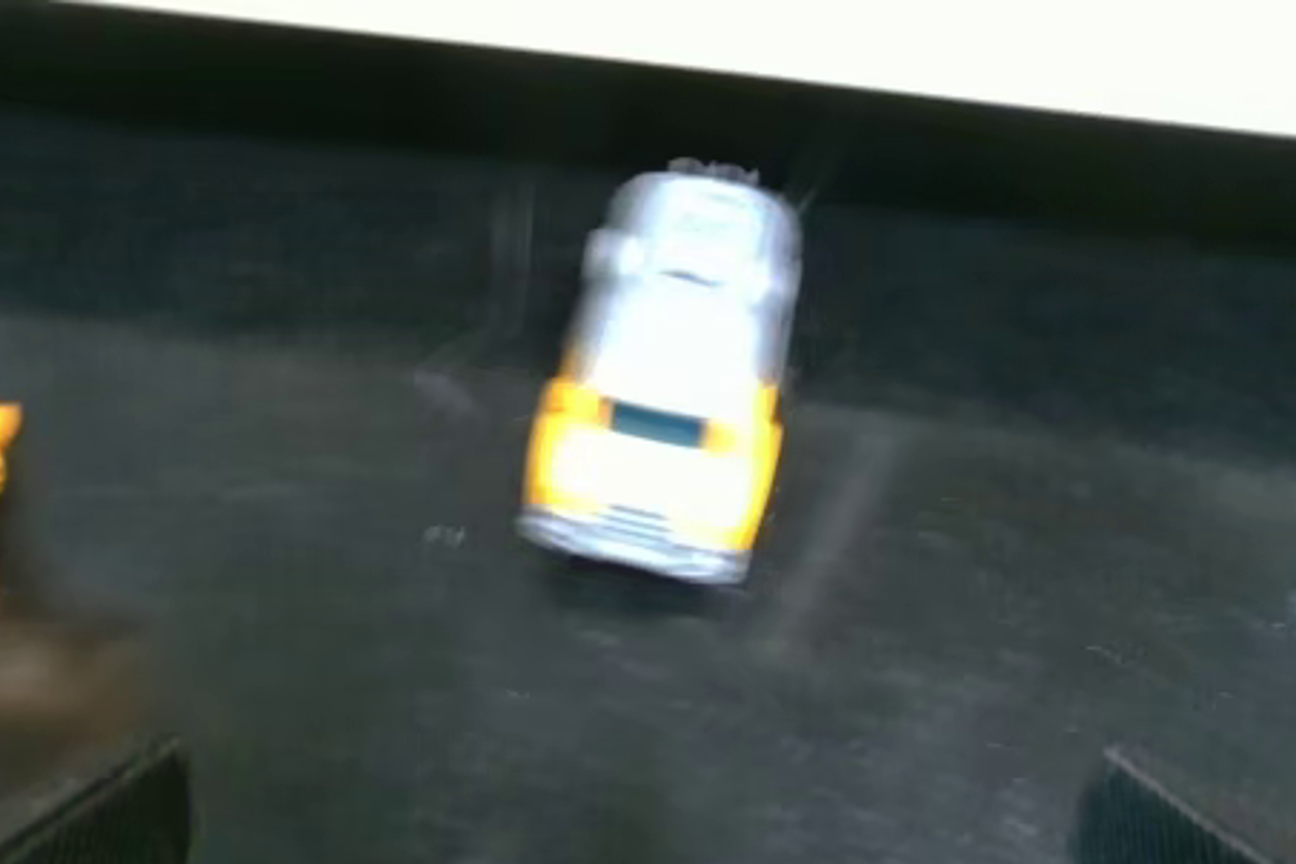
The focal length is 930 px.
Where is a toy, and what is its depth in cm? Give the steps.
Location: (659, 424)
Edges: (628, 561), (719, 168)
Apparent size = √((719 - 628)² + (561 - 168)²) = 403 px
Physical size ≈ 11.2 cm
Distance = focal length · physical size / apparent size = 930 · 11.2 / 403 = 25.8 cm
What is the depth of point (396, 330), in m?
0.324
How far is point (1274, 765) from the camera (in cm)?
25.5
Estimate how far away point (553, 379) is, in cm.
31.5
